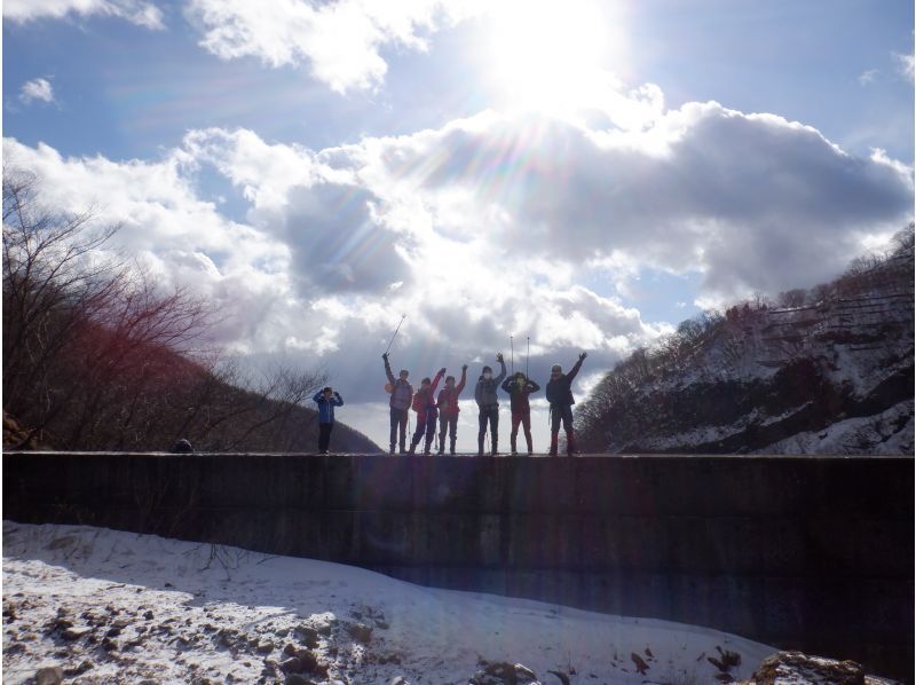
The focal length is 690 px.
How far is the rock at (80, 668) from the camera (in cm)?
592.6
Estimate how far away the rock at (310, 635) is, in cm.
686.3
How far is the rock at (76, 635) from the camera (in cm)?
636.3
